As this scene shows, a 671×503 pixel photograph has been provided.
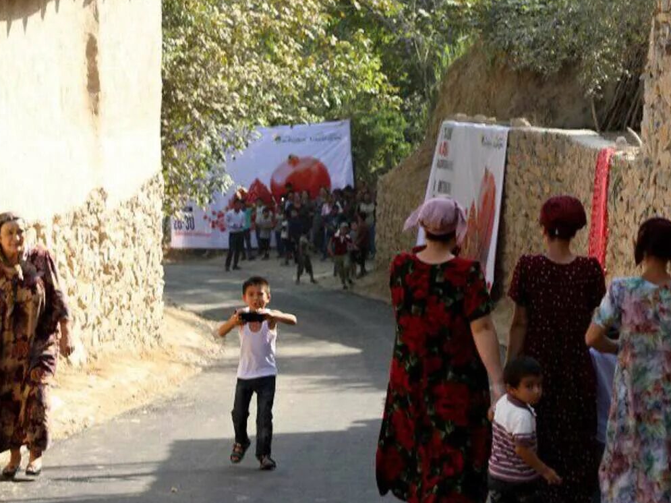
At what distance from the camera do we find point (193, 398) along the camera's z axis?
17.2 meters

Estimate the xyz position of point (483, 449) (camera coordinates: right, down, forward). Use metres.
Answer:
(0.72, 0.96, 8.17)

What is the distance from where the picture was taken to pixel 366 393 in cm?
1752

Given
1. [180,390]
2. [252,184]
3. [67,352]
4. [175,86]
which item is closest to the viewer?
[67,352]

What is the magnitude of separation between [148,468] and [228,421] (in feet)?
9.98

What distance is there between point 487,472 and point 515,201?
18.6 m

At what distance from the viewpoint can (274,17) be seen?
92.0 feet

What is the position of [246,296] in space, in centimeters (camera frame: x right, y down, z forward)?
(-62, 31, 1173)

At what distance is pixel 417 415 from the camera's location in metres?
8.23

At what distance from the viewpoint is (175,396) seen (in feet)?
57.2

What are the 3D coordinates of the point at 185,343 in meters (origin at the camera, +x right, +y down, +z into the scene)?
(-2.19, 1.34, 24.38)

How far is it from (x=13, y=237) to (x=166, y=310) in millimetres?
17110

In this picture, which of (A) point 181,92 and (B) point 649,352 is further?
(A) point 181,92

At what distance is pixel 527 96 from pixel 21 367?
80.1 feet

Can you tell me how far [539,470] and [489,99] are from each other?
27484 mm

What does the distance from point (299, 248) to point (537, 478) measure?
2949 centimetres

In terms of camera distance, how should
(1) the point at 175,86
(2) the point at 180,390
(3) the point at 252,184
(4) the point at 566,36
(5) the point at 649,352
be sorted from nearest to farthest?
(5) the point at 649,352 < (2) the point at 180,390 < (1) the point at 175,86 < (4) the point at 566,36 < (3) the point at 252,184

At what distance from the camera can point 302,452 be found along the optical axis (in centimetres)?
1266

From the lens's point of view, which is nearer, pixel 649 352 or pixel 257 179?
pixel 649 352

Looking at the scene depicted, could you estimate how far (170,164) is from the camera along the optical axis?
88.0 ft

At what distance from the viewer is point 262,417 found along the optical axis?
11.5 metres

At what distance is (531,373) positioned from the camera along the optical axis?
7850mm

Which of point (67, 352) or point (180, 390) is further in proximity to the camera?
point (180, 390)
